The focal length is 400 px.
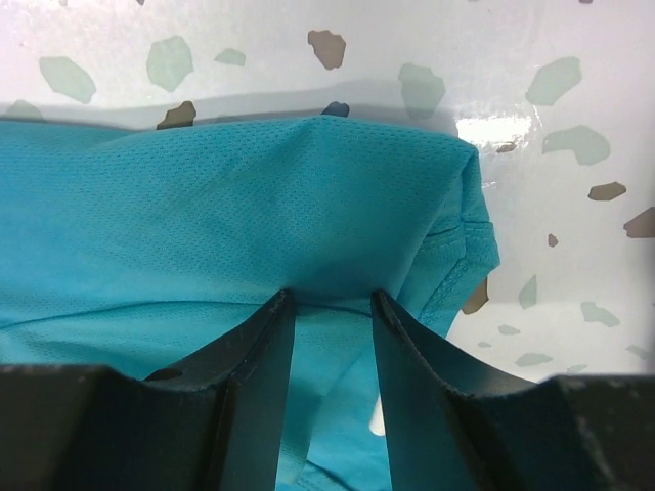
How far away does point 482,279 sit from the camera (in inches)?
5.52

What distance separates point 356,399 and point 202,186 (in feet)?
0.37

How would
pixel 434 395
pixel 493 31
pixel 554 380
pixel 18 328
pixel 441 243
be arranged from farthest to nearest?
1. pixel 18 328
2. pixel 441 243
3. pixel 493 31
4. pixel 434 395
5. pixel 554 380

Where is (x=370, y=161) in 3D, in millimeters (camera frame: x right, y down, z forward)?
(10, -26, 116)

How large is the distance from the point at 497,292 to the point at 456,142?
0.206 ft

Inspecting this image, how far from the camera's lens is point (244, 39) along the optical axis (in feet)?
0.35

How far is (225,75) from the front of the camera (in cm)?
11.2

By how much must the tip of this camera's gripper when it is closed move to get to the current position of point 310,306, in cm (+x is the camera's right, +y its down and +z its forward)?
(-0.8, 0.2, 0.1)

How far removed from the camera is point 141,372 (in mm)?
177

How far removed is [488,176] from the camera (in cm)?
12.2

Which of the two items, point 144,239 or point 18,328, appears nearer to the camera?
point 144,239

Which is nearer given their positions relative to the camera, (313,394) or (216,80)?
(216,80)

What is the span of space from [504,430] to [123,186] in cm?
12.5

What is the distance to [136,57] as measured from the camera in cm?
11.1

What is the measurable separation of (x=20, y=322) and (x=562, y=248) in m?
0.21

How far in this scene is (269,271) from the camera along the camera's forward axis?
141mm

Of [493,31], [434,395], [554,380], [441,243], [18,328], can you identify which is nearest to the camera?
[554,380]

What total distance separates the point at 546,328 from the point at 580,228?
4.5 centimetres

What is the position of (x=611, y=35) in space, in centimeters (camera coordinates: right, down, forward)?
(6.9, -5.4, 9.9)

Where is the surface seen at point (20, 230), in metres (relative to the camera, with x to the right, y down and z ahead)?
(-0.110, -0.007, 0.140)

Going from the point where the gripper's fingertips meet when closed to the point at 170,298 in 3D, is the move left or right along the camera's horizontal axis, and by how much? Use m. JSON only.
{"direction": "left", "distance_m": 0.062}

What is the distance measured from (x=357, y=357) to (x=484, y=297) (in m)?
0.06

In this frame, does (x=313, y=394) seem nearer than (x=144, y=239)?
No

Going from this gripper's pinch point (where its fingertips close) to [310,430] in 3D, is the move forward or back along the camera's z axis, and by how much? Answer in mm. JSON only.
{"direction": "forward", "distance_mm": 37}

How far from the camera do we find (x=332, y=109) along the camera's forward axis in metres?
0.12

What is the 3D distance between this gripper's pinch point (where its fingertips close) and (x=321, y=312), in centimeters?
0.6

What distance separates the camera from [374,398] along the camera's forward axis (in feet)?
0.58
